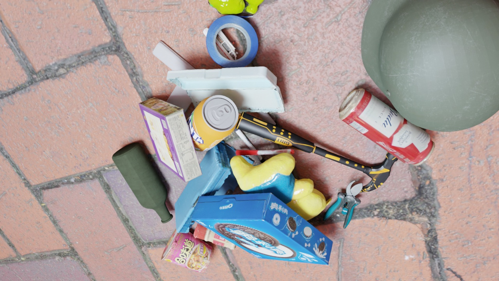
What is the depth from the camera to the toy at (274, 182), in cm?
72.7
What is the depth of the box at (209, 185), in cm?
81.9
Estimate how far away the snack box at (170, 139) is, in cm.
72.7
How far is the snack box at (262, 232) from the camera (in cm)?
74.3
